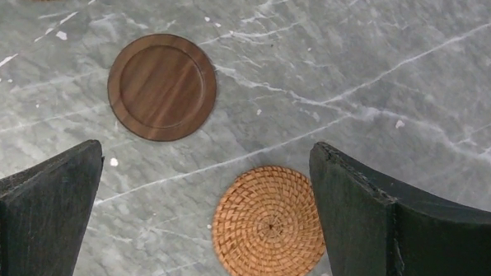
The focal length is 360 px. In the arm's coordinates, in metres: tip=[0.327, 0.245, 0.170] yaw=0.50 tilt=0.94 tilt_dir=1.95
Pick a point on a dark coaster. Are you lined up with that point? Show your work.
Dark coaster: at (162, 84)
Spot straight below the gripper: (184, 137)
Error right in the image ≈ -0.018 m
Error up in the image ≈ 0.045 m
Image right, in the arm's axes = (cos(yaw), sin(yaw)) = (cos(0.50), sin(0.50)) = (0.878, 0.479)
Image up, in the arm's axes = (-sin(yaw), cos(yaw)) = (-0.479, 0.878)
Move = error right × image right + error up × image up = -0.018 × (0.878, 0.479) + 0.045 × (-0.479, 0.878) = (-0.037, 0.031) m
New position = tip + move = (0.327, 0.245) + (-0.037, 0.031) = (0.290, 0.276) m
Distance to move = √((-0.037)² + 0.031²) = 0.048 m
Lined up (within 0.02 m)? 0.048 ≥ 0.02, so no
